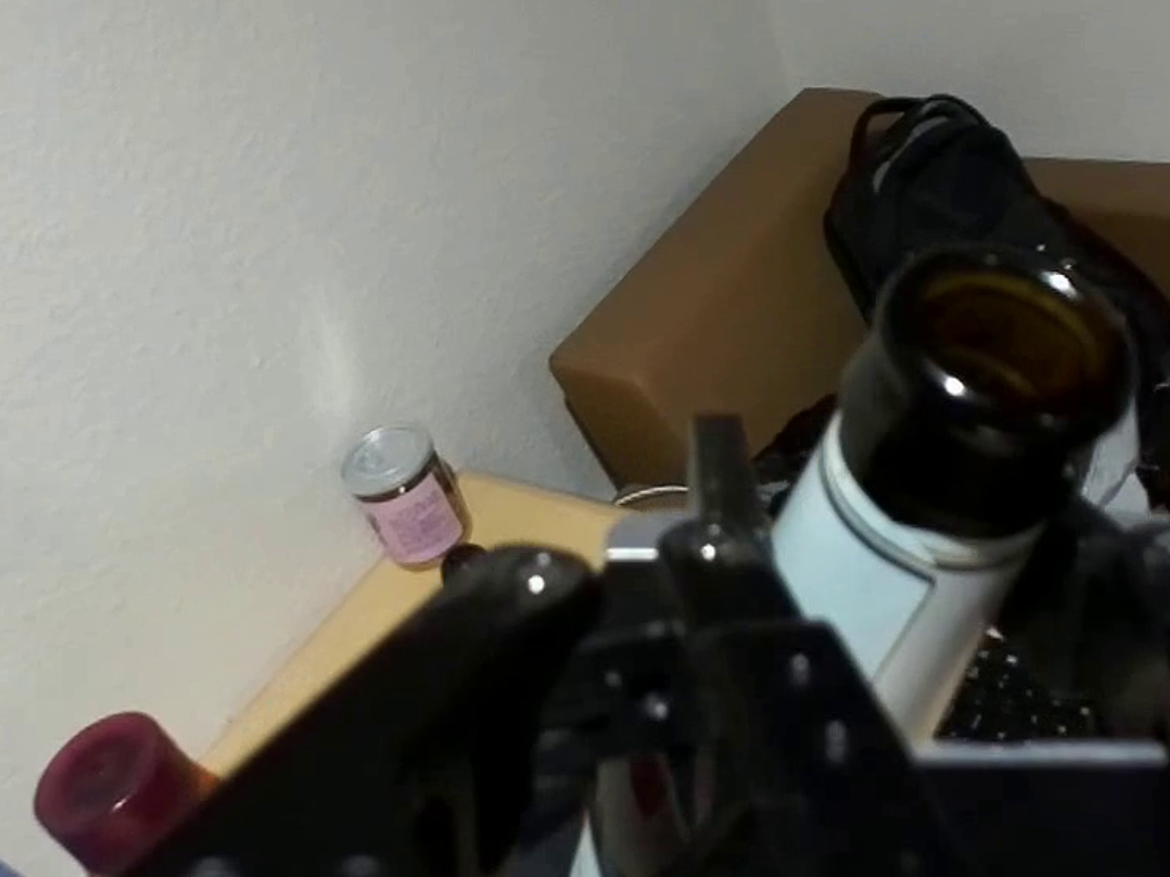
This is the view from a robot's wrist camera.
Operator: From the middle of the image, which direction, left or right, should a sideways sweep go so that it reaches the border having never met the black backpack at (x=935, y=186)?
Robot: left
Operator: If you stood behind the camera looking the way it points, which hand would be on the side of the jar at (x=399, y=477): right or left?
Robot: left
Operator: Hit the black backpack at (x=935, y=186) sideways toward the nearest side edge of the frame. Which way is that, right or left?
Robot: right
